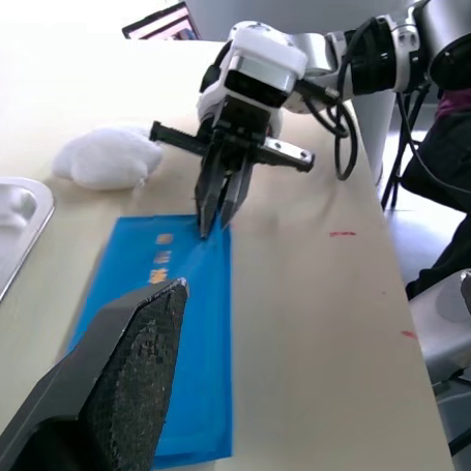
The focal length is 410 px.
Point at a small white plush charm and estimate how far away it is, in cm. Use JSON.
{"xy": [110, 157], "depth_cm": 32.7}
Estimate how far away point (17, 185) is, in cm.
30.3
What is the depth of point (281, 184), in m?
0.36
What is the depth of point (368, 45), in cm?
34.1
